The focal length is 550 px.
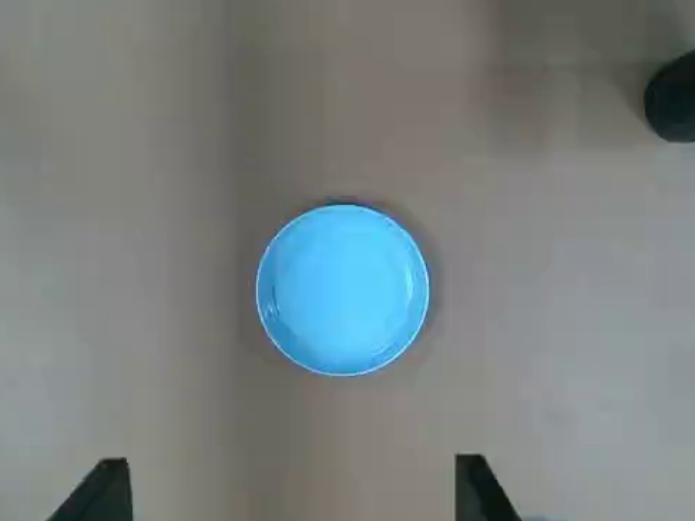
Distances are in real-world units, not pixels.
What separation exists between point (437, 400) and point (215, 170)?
1.256 ft

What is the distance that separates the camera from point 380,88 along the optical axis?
2.085ft

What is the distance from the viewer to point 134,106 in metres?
0.630

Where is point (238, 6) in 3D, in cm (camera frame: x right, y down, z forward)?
(-12.4, -28.9, 62.3)

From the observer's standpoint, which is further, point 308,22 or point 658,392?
point 658,392

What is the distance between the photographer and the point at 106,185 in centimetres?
63.8

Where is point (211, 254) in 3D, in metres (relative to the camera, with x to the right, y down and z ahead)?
(-0.161, -0.008, 0.649)

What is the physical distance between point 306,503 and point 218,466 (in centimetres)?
11.9

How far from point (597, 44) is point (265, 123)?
0.389 m

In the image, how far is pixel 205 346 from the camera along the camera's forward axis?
659mm

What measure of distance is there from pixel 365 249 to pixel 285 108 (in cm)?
18.7

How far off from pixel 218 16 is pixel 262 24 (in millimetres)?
51

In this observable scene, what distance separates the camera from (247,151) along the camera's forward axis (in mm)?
639

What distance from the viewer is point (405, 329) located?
2.137 ft

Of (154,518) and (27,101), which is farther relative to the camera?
(154,518)

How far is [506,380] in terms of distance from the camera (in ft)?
2.200

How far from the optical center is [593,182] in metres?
0.651

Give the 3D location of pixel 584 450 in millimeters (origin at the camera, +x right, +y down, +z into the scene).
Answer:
(290, 233, 680)

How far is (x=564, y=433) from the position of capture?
678 millimetres

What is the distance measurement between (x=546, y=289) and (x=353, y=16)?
1.273ft

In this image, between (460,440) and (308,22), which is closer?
(308,22)
